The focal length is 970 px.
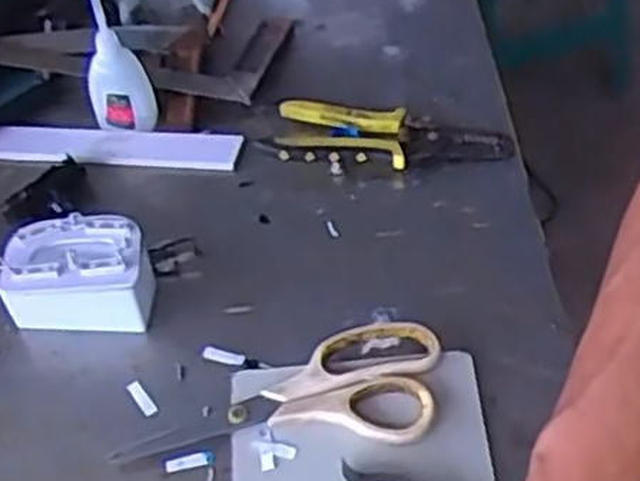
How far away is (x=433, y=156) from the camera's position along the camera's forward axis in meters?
0.674

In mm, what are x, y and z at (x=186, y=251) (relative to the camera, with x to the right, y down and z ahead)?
(-87, 7, 637)

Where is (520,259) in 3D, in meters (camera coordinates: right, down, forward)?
(0.126, 0.012, 0.613)

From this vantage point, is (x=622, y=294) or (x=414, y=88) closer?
(x=622, y=294)

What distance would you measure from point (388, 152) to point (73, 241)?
0.221 metres

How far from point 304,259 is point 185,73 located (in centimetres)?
19.4

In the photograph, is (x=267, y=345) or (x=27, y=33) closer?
(x=267, y=345)

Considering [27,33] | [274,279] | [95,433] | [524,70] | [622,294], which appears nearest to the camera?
[622,294]

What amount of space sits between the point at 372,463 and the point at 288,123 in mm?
278

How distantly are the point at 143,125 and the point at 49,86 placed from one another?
9.1 centimetres

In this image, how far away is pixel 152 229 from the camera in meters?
0.650

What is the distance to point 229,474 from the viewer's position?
52.5 centimetres

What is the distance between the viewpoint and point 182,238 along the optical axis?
64.3 centimetres

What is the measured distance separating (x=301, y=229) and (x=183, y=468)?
184 mm

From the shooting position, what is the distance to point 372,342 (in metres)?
0.570

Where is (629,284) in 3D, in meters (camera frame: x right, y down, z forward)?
(0.118, 0.017, 0.371)

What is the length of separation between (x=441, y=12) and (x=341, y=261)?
0.285 metres

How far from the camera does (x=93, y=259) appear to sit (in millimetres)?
574

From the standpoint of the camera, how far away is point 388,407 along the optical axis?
54.2cm

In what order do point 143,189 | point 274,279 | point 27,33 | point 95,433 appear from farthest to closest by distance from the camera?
point 27,33 → point 143,189 → point 274,279 → point 95,433

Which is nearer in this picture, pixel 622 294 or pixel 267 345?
pixel 622 294

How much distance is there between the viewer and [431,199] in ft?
2.149

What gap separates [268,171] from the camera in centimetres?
66.9
